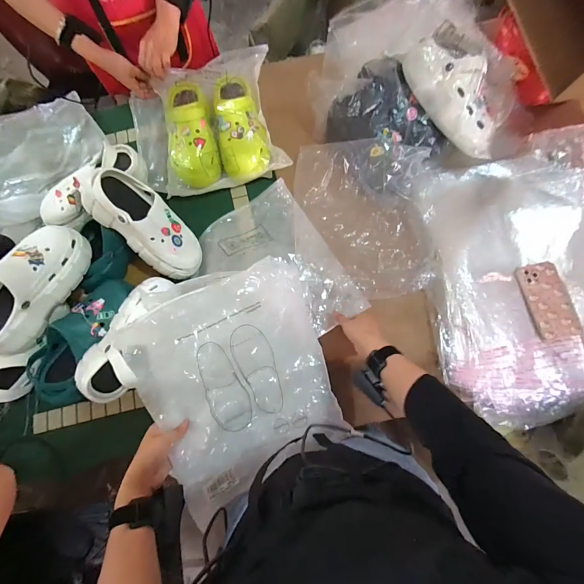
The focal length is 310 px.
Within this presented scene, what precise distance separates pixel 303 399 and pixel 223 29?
5.845 feet

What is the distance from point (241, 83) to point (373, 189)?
0.383 meters

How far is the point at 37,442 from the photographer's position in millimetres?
627

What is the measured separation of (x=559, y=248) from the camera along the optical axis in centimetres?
63.2

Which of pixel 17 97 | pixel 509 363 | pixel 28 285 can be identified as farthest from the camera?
pixel 17 97

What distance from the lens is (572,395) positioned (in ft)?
1.964

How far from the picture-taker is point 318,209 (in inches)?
28.69

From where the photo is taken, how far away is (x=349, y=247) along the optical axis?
716 mm

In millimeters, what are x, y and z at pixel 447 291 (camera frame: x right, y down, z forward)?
(327, -2, 644)

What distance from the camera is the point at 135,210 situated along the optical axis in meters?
0.556

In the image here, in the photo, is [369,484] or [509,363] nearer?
[369,484]

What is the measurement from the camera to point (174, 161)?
69.0cm

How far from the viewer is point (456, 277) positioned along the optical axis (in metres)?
0.629

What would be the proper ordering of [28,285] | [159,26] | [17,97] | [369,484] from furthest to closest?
[17,97] → [159,26] → [28,285] → [369,484]

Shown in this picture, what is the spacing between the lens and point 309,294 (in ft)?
2.177

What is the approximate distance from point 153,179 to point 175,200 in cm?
9.5

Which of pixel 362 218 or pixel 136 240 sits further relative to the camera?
pixel 362 218

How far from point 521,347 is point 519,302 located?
0.091 m

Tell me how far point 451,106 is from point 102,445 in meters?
1.000

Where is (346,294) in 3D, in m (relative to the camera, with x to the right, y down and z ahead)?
(0.117, 0.006, 0.660)

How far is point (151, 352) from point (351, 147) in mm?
579

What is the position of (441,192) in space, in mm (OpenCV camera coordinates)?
(339, -226, 694)

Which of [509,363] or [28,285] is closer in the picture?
[28,285]
